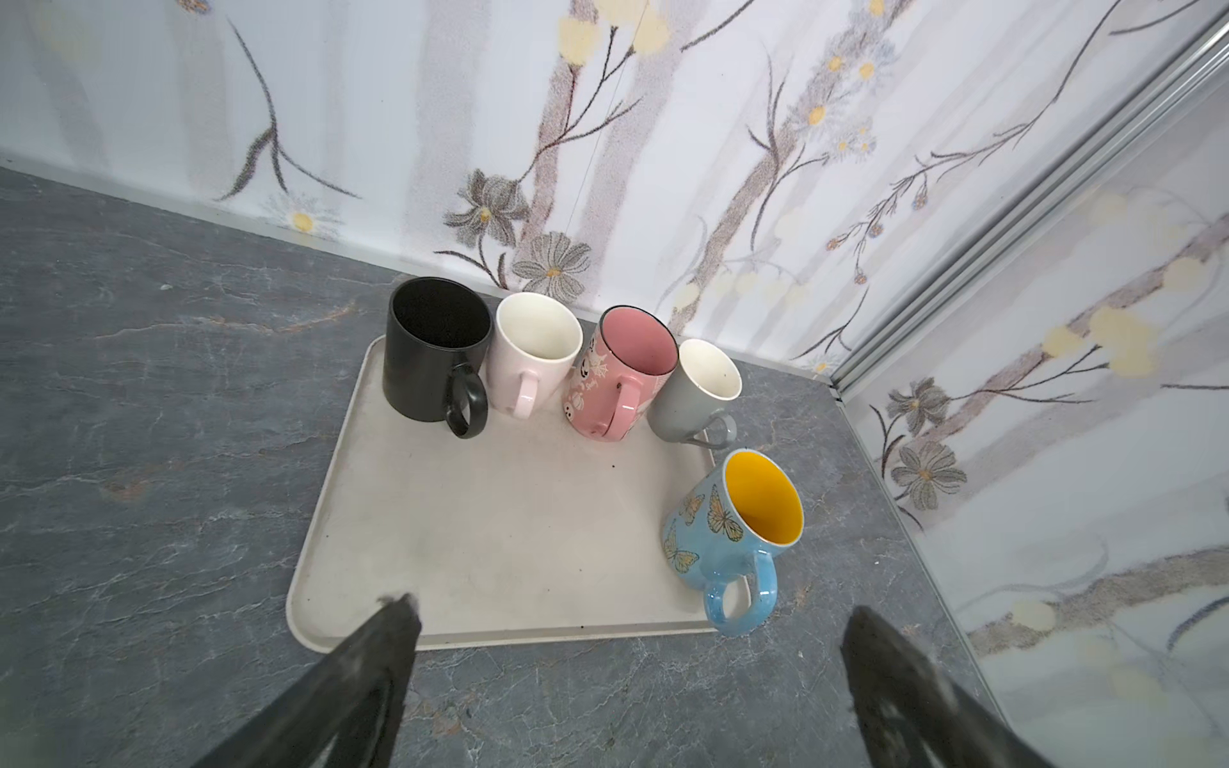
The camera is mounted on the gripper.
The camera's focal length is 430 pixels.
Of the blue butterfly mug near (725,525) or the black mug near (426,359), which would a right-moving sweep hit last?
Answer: the blue butterfly mug
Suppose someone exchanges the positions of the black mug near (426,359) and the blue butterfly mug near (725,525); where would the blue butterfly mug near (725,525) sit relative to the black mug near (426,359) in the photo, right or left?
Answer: left
